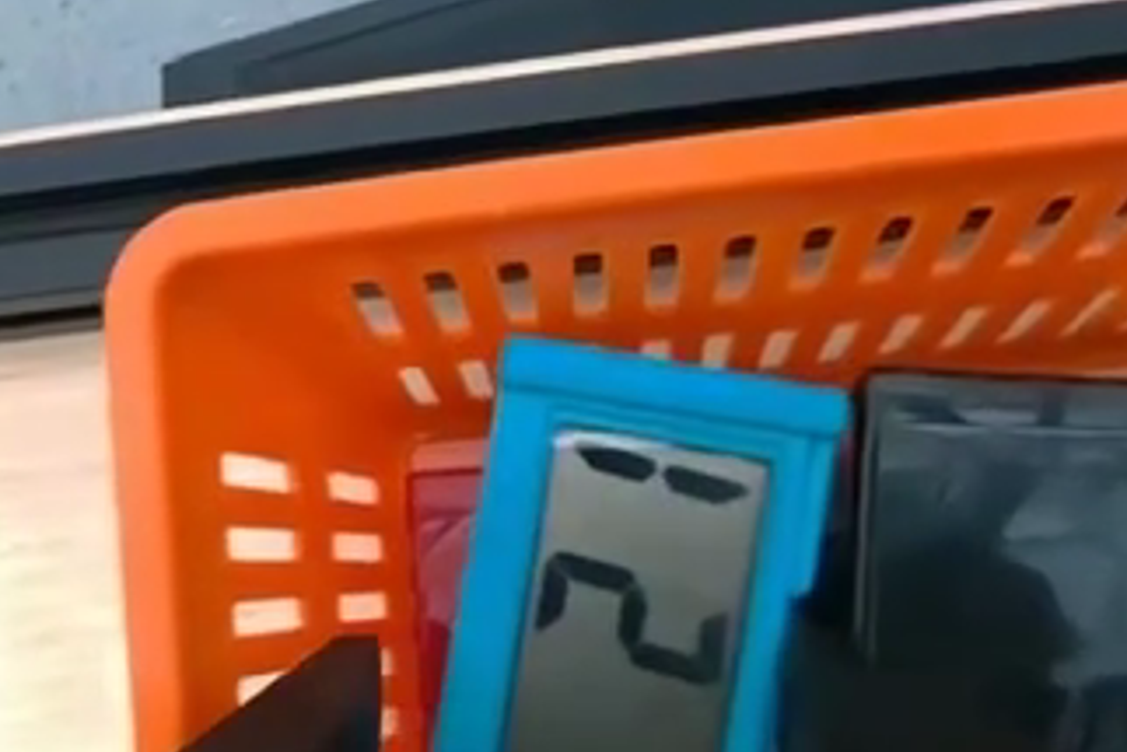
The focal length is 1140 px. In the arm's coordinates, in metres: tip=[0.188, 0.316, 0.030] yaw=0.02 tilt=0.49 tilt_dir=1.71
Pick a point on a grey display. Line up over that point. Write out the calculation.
Grey display: at (621, 676)
Where the gripper would land: (576, 675)
Error right in the image ≈ 0.004 m
Error up in the image ≈ 0.000 m
Image right, in the arm's axes = (cos(yaw), sin(yaw)) = (cos(0.02), sin(0.02)) = (1.000, 0.020)
Image up, in the arm's axes = (-sin(yaw), cos(yaw)) = (-0.020, 1.000)
Move = error right * image right + error up * image up = 0.004 * (1.000, 0.020) + 0.000 * (-0.020, 1.000) = (0.004, 0.000) m
New position = tip + move = (0.188, 0.316) + (0.004, 0.000) = (0.192, 0.316) m
Length of the move = sqrt(0.004^2 + 0.000^2) = 0.004 m
Lined up before moving (within 0.02 m)? 0.004 < 0.02, so yes
